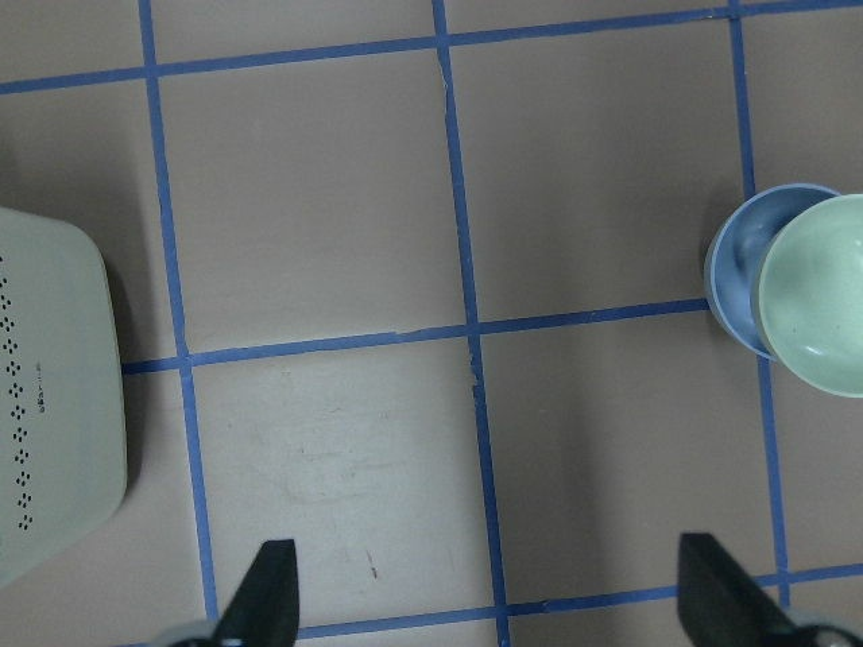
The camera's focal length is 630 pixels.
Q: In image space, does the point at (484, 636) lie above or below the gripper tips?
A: below
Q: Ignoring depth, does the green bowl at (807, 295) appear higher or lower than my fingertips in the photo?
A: higher
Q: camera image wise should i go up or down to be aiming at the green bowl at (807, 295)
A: up
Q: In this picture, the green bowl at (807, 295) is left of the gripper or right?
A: right
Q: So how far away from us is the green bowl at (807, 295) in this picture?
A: 0.499 meters
